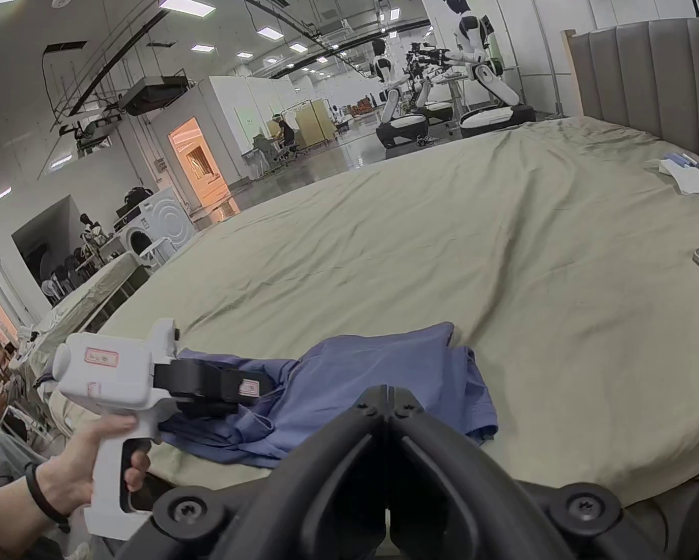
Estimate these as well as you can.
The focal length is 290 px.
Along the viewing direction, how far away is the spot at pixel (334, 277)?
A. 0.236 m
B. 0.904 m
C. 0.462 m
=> C
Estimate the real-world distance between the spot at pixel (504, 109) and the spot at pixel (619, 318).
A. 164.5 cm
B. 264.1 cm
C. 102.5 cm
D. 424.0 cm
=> B
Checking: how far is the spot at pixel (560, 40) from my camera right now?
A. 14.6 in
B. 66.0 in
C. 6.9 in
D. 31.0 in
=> B
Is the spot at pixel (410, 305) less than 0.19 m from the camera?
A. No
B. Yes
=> A
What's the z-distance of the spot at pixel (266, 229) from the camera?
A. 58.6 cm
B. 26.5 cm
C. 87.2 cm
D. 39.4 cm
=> C
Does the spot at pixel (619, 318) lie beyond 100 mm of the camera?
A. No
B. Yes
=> B
